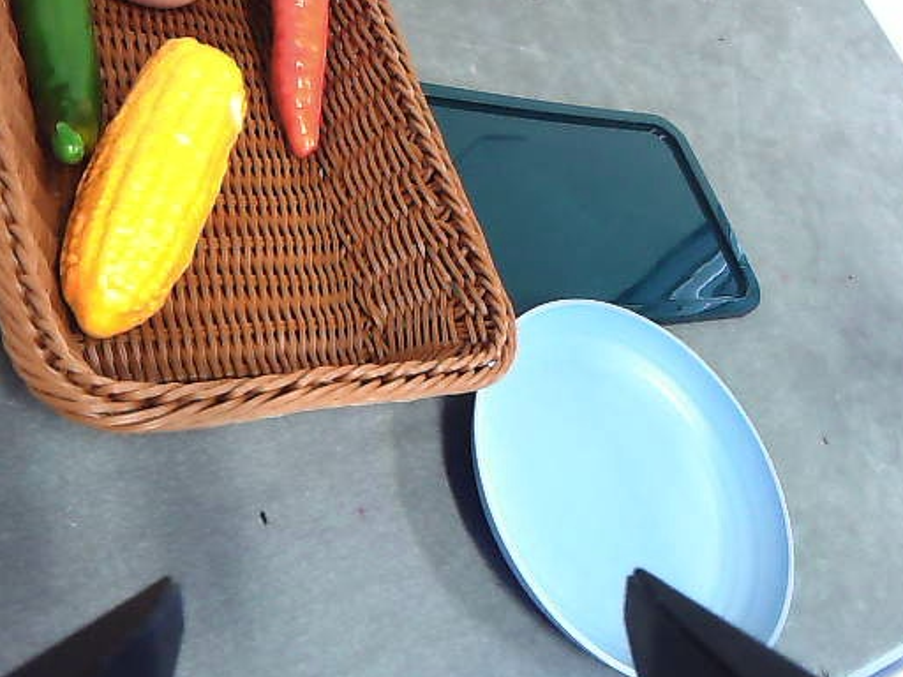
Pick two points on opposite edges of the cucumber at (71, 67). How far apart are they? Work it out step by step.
Real span: about 2.7 cm
Endpoints: (26, 73), (96, 65)
Apparent span = sqrt((96 - 26)^2 + (73 - 65)^2) = 70 px
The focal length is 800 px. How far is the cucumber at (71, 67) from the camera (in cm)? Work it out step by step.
Distance = focal length * real span / apparent span = 800 * 2.7 / 70 = 30.9 cm
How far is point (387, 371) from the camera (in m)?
0.293
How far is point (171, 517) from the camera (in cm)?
30.0
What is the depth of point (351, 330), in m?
0.364
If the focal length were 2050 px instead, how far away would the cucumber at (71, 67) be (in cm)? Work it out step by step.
Distance = focal length * real span / apparent span = 2050 * 2.7 / 70 = 79.1 cm
